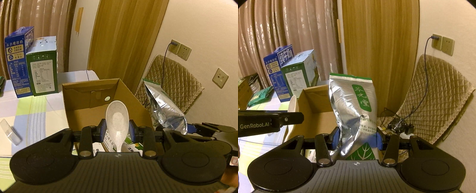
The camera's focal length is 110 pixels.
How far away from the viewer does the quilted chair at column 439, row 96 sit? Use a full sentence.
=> The z-distance from the camera to the quilted chair at column 439, row 96 is 46.5 cm.
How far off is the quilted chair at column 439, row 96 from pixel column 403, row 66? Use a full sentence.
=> In the real scene, pixel column 403, row 66 and the quilted chair at column 439, row 96 are separated by 35.4 cm, point to point.
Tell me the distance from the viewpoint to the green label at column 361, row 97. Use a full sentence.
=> The camera is separated from the green label at column 361, row 97 by 14.1 cm.
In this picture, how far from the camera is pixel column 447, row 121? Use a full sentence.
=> The depth at pixel column 447, row 121 is 39.6 cm.
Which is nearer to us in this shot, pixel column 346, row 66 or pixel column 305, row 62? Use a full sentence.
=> Looking at pixel column 346, row 66 and pixel column 305, row 62, the camera sits closer to pixel column 305, row 62.
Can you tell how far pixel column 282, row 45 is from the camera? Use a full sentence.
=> Pixel column 282, row 45 has a depth from the camera of 107.1 cm.
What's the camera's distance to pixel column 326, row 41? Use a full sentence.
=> From the look of it, pixel column 326, row 41 is 120.6 cm from the camera.
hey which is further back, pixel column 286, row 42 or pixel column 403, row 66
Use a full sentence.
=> Seen from the camera, of pixel column 286, row 42 and pixel column 403, row 66 the further one is pixel column 286, row 42.
